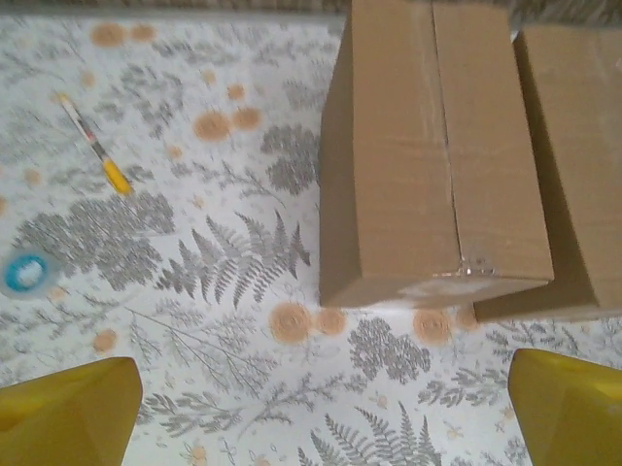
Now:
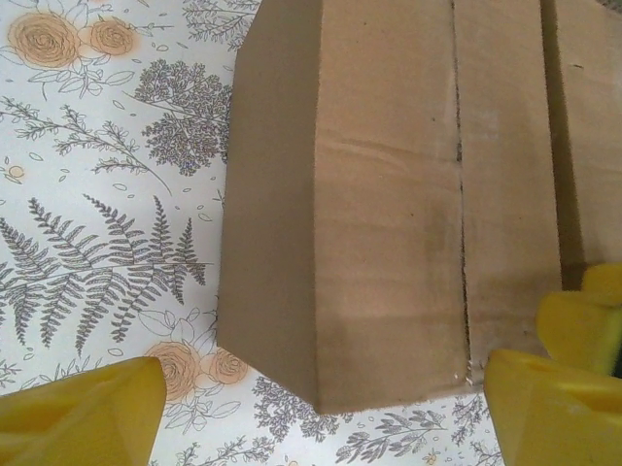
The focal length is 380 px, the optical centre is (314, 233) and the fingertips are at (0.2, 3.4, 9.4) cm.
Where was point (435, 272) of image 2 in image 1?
[434, 207]
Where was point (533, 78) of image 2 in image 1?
[507, 85]
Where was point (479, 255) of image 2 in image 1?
[466, 197]
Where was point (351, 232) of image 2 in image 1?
[377, 186]
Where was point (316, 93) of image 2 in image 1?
[352, 118]
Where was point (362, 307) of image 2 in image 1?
[386, 224]
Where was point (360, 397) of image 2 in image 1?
[387, 271]
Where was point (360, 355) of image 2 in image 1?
[386, 249]
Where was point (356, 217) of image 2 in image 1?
[380, 179]
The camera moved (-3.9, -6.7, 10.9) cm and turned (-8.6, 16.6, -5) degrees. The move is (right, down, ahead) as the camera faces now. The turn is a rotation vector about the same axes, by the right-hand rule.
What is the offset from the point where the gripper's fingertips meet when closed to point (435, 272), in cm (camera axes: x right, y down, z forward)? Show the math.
Match in image 1: (434, 207)
Lens distortion: small
With the camera's turn undone = (434, 207) rotated by (8.6, -16.6, 5) degrees = (325, 157)
Shift in y = 157 - 272 = -115 px
Pixels from centre = 157 - 233 = -76 px
Depth = (focal length * move down - pixels from centre * move ahead) / shift = (380 * (-6.7) - (-76) * 10.9) / (-115) = (-2546 - (-828.4)) / (-115) = -1717.6 / (-115) = 14.9 cm
Right of the camera = (x - centre x) * depth / focal length = (435 - 314) * 14.9 / 380 = 4.7 cm
Down from the camera = (y - centre y) * depth / focal length = (272 - 233) * 14.9 / 380 = 1.5 cm
From the fingertips = (right, down, depth) - fingertips = (4.7, 1.5, 14.9) - (0.2, 3.4, 9.4) = (4.5, -1.9, 5.5) cm
If I closed now, would that point be between the fingertips? no
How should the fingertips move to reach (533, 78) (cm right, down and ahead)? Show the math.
Match in image 1: (507, 85)
Lens distortion: small
With the camera's turn undone = (507, 85) rotated by (8.6, -16.6, 5) degrees = (405, 47)
Shift in x = 405 - 533 = -128 px
Pixels from centre = 405 - 314 = 91 px
Depth = (focal length * move right - pixels from centre * move ahead) / shift = (380 * (-3.9) - 91 * 10.9) / (-128) = (-1482 - 991.9) / (-128) = -2473.9 / (-128) = 19.3 cm
Right of the camera ~ 11.3 cm
Down from the camera ~ -8.0 cm
From the fingertips = (right, down, depth) - fingertips = (11.3, -8.0, 19.3) - (0.2, 3.4, 9.4) = (11.1, -11.4, 9.9) cm
If I closed now, would that point be between the fingertips? no
